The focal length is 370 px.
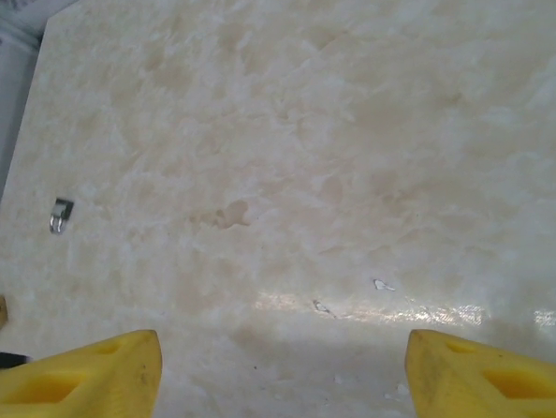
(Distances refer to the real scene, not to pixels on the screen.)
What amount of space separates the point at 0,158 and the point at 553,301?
2.886 ft

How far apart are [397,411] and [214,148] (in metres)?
0.30

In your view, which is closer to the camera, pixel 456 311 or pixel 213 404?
pixel 456 311

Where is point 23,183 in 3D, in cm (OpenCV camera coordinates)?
(-42.4, -4.3, 61.2)

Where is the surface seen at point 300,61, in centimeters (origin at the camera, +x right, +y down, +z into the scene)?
(2.3, -14.8, 36.9)

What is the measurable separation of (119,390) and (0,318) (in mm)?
599

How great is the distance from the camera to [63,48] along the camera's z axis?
0.66m

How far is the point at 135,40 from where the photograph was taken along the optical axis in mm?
540

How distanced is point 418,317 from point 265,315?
0.420 feet

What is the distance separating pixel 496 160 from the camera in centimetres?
25.7

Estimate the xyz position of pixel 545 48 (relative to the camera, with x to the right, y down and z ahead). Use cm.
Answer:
(19.0, -11.4, 25.8)

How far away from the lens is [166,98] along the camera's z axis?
1.533 ft

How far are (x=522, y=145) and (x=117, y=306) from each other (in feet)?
1.38

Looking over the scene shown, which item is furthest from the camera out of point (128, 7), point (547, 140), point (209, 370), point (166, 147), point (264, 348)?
point (128, 7)

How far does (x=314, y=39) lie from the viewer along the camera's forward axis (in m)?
0.37

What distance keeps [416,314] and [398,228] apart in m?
0.06

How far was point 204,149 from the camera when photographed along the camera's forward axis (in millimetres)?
409

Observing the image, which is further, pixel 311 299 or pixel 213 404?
pixel 213 404

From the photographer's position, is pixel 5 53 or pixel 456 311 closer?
pixel 456 311

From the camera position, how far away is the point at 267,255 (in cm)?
33.5

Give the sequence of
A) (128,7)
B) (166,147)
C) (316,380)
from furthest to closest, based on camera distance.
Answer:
1. (128,7)
2. (166,147)
3. (316,380)

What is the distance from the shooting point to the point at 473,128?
0.885 feet

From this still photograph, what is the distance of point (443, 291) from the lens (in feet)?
0.83
